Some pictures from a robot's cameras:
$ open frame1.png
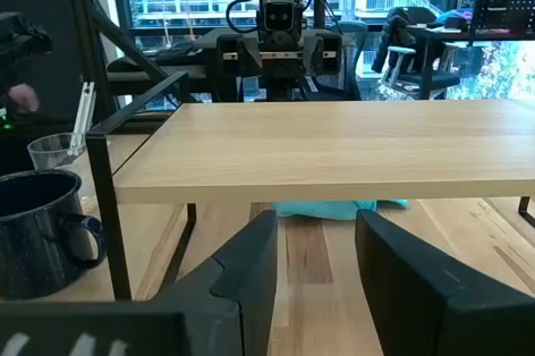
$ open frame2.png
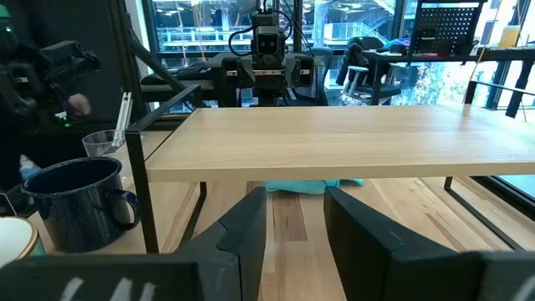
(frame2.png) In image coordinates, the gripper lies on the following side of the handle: right.
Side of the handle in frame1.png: left.
